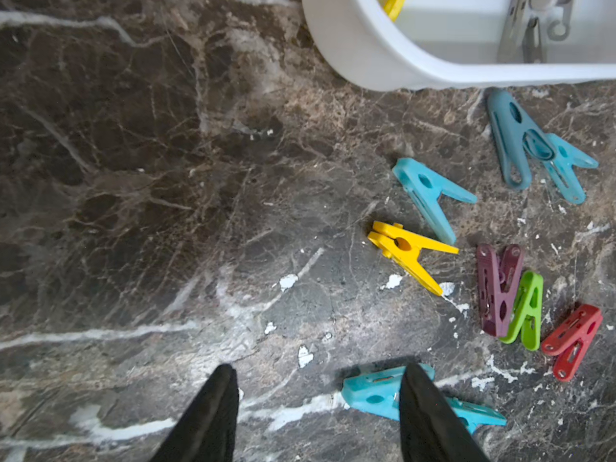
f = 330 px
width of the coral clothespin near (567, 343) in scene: 1 inch
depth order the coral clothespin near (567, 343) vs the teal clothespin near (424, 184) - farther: The coral clothespin
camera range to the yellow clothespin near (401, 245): 7 inches
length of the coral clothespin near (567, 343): 2 inches
